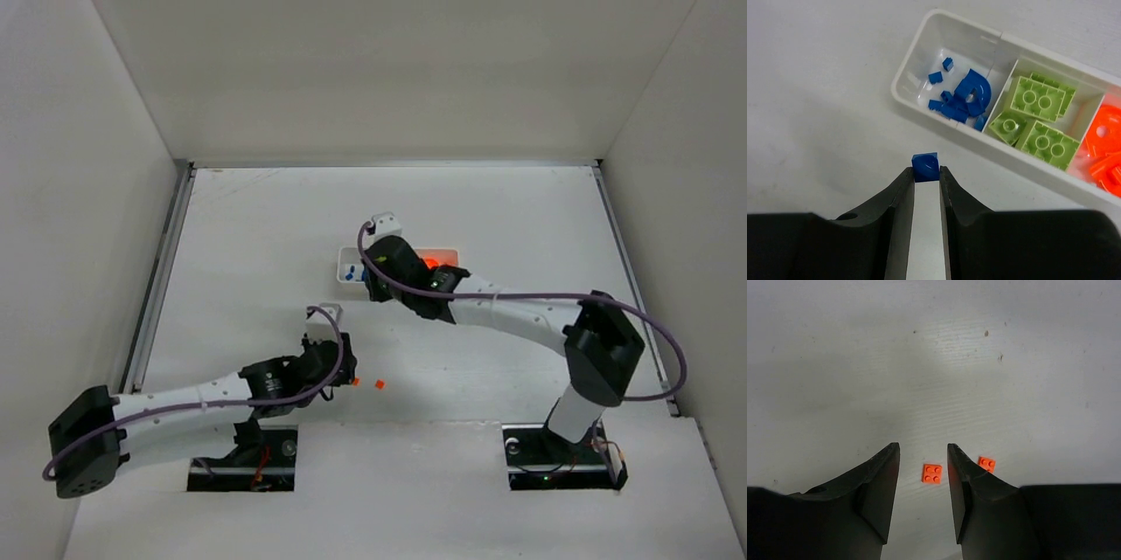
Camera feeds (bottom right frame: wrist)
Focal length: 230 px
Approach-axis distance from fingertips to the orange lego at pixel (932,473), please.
11 mm

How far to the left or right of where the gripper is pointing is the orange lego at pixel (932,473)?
right: 3 mm

